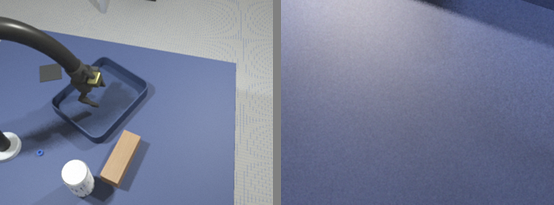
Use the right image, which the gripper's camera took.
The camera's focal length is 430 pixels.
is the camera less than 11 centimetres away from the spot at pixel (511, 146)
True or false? false
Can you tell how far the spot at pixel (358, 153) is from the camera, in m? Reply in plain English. Looking through the camera, the spot at pixel (358, 153) is about 0.170 metres away.
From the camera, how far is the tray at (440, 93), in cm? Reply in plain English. Along the camera's viewing axis, the tray at (440, 93) is 16.8 centimetres out.
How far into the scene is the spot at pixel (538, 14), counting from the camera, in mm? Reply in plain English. From where the picture was taken, the spot at pixel (538, 14) is about 165 millimetres away.
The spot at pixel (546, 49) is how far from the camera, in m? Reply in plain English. The camera is separated from the spot at pixel (546, 49) by 0.162 metres.
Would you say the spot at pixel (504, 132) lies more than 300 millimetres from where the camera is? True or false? false
